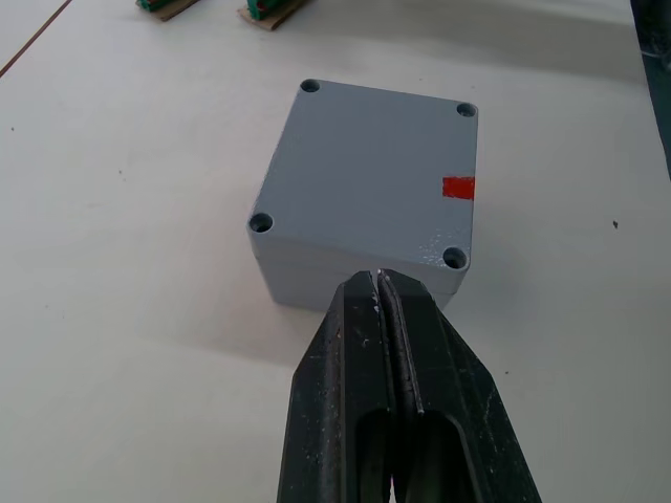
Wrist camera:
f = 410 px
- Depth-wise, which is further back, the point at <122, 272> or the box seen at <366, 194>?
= point at <122, 272>
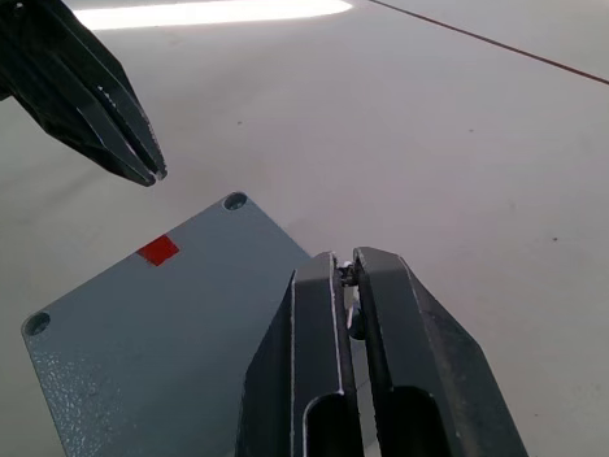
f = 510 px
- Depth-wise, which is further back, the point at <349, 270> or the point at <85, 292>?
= point at <85, 292>
